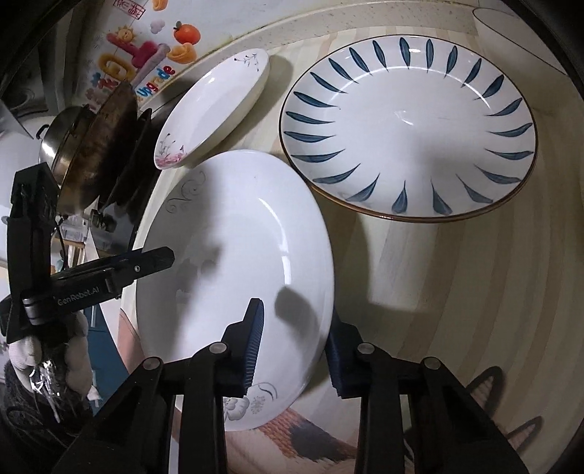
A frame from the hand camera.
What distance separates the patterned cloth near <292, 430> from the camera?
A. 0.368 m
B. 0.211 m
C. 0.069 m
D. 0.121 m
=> D
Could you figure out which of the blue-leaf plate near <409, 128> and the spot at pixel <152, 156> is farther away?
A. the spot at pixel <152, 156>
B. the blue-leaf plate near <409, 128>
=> A
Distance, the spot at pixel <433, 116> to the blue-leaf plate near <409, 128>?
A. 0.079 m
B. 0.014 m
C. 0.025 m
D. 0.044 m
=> C
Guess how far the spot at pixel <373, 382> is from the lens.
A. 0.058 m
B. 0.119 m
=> A
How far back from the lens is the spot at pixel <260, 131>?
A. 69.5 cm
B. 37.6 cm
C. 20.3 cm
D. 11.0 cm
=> C
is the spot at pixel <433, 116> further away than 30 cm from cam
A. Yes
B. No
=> B
